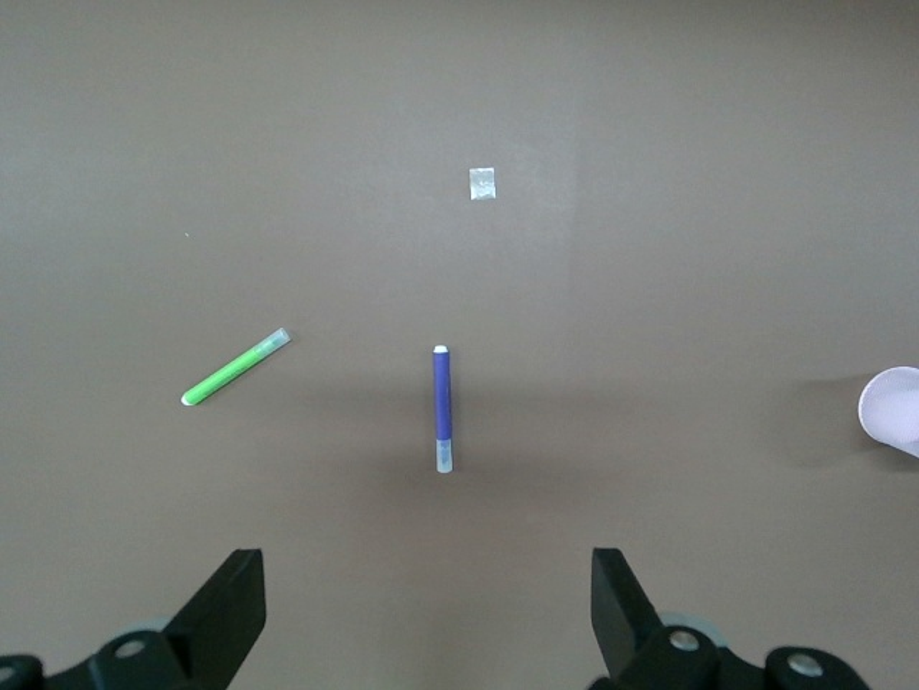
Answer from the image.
Would the hand remain short of the purple pen near (441, 355) following a 1 m forward move along its axis?
no

Which way, up or down in the wrist camera picture, should the jaws move so they point straight at the purple pen near (441, 355)?
up

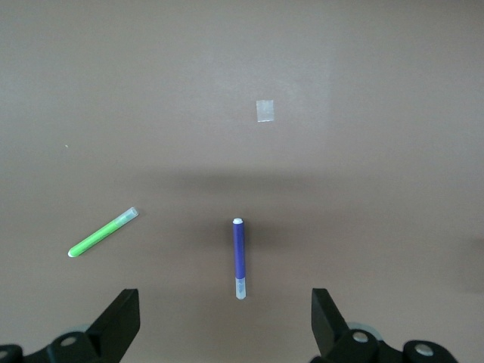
Would the hand remain short of the purple pen near (239, 253) following a 0.71 m forward move along its axis?
no

